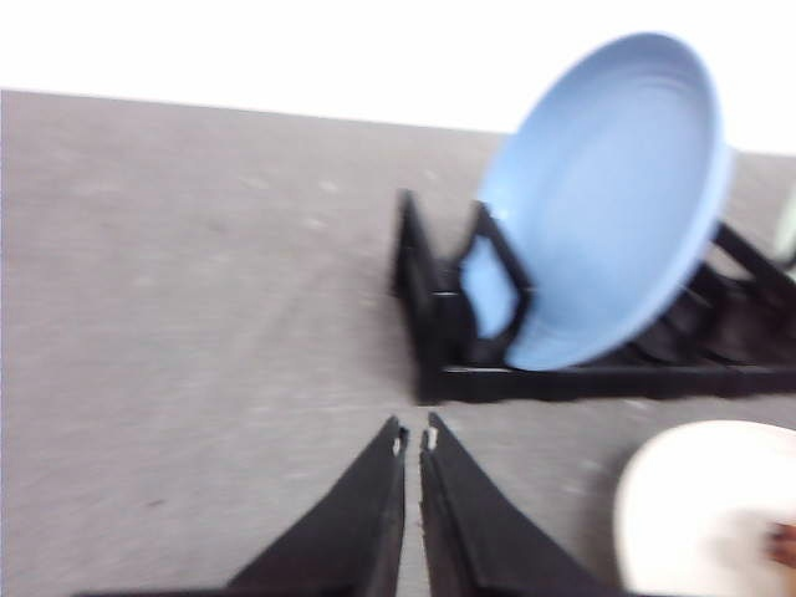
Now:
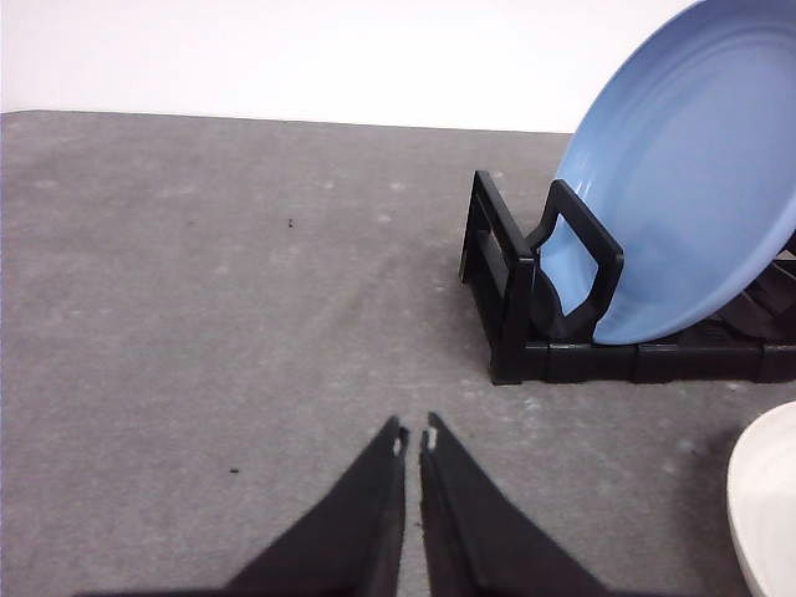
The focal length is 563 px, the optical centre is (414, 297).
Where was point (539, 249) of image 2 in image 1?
[462, 265]
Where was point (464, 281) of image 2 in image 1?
[393, 295]
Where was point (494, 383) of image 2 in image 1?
[417, 404]
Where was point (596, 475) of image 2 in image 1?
hidden
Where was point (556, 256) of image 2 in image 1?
[480, 274]
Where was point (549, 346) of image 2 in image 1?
[468, 369]
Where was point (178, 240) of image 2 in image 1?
[96, 246]
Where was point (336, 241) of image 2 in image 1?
[265, 249]
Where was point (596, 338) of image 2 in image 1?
[513, 363]
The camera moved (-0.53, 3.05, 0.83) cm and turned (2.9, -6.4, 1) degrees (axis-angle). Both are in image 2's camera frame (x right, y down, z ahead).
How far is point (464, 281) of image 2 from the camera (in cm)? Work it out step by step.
Same point in image 1: (393, 295)
Lens distortion: small
Without the rotation = (393, 295) rotated by (-2.9, 6.4, -1) degrees = (456, 323)
Parallax in y = 323 - 281 = 42 px
Pixels from centre = 323 - 297 = 26 px
Depth = (focal length × move down - pixels from centre × move ahead) / parallax = (563 × 3.05 - 26 × 0.83) / 42 = (1717.15 - 21.58) / 42 = 1695.57 / 42 = 40.4 cm
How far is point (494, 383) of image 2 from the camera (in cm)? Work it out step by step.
Same point in image 1: (417, 404)
Lens distortion: small
Without the rotation = (417, 404) rotated by (-2.9, 6.4, -1) degrees = (483, 434)
Parallax in y = 434 - 383 = 51 px
Pixels from centre = 434 - 297 = 137 px
Depth = (focal length × move down - pixels from centre × move ahead) / parallax = (563 × 3.05 - 137 × 0.83) / 51 = (1717.15 - 113.71) / 51 = 1603.44 / 51 = 31.4 cm
